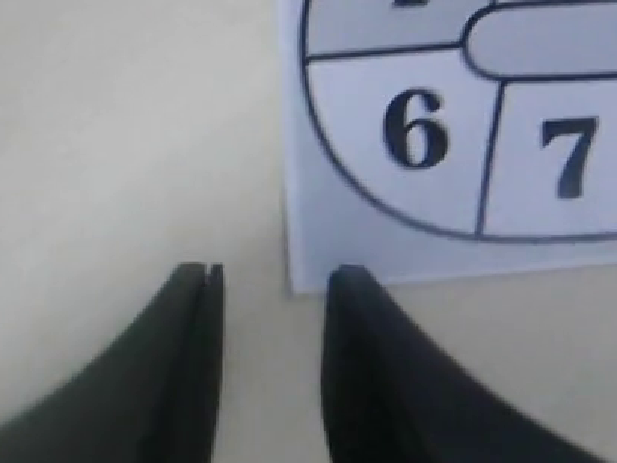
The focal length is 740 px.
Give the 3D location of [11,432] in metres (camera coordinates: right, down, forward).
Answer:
(-0.027, 0.018, 0.069)

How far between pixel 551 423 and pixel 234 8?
146mm

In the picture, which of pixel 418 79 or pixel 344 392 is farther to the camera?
pixel 418 79

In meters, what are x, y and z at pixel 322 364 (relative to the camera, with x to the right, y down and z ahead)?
(0.004, 0.036, 0.209)

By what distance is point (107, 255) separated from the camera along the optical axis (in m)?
0.21

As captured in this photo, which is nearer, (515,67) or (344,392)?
(344,392)

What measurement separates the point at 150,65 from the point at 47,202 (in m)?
0.05

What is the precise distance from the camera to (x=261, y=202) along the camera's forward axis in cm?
20.8

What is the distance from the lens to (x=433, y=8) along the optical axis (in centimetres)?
21.1

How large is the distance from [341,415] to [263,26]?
4.99 inches

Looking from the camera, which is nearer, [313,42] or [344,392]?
[344,392]

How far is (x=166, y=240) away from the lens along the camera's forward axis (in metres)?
0.21

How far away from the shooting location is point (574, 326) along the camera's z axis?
8.51 inches

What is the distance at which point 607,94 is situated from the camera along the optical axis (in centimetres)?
21.6

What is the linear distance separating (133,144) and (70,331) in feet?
0.18

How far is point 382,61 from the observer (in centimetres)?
21.0

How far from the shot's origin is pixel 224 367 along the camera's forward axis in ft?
0.69

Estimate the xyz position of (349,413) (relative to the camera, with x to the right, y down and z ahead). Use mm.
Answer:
(6, 25, 108)

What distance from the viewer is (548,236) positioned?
0.21 meters

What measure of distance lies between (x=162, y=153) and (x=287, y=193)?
0.122 feet

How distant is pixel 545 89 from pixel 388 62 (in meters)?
0.05
